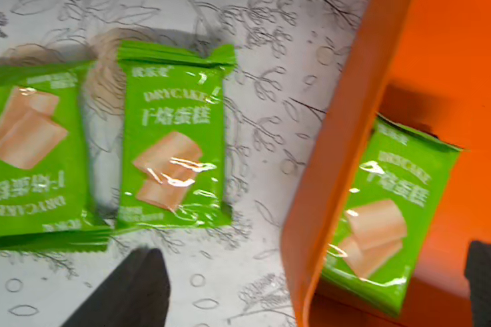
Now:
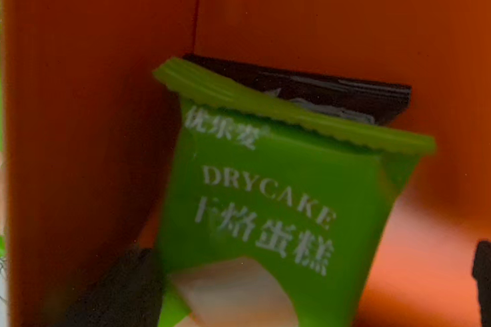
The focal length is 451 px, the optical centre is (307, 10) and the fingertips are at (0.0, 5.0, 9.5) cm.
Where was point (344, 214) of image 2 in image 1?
[434, 178]
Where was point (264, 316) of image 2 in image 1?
[390, 229]
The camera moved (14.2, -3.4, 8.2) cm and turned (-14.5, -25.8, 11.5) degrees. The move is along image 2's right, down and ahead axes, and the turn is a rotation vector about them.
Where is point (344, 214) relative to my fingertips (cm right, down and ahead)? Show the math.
Same point in image 1: (434, 178)
Lens distortion: small
Corrected for the turn = (434, 178) rotated by (14.5, 25.8, -11.5) degrees = (718, 27)
Shift in x = 718 − 344 = 374 px
Pixels from centre = 718 − 307 = 411 px
Depth = (focal length × move right − pixels from centre × move ahead) / shift = (451 × 14.2 − 411 × 8.2) / 374 = (6404.2 − 3370.2) / 374 = 3034 / 374 = 8.1 cm
Right of the camera ≈ 0.7 cm
Down from the camera ≈ 3.4 cm
From the fingertips = (right, down, depth) − fingertips = (0.7, 3.4, 8.1) − (0.0, 5.0, 9.5) = (0.7, -1.6, -1.4) cm
If I closed now, would that point be between the fingertips? no
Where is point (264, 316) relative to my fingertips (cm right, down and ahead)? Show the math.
Same point in image 1: (390, 229)
Lens distortion: small
Corrected for the turn = (390, 229) rotated by (14.5, 25.8, -11.5) degrees = (657, 88)
Shift in x = 657 − 264 = 393 px
Pixels from centre = 657 − 307 = 350 px
Depth = (focal length × move right − pixels from centre × move ahead) / shift = (451 × 14.2 − 350 × 8.2) / 393 = (6404.2 − 2870) / 393 = 3534.2 / 393 = 9.0 cm
Right of the camera ≈ -0.9 cm
Down from the camera ≈ 5.7 cm
From the fingertips = (right, down, depth) − fingertips = (-0.9, 5.7, 9.0) − (0.0, 5.0, 9.5) = (-0.9, 0.7, -0.5) cm
If I closed now, would that point be between the fingertips? yes
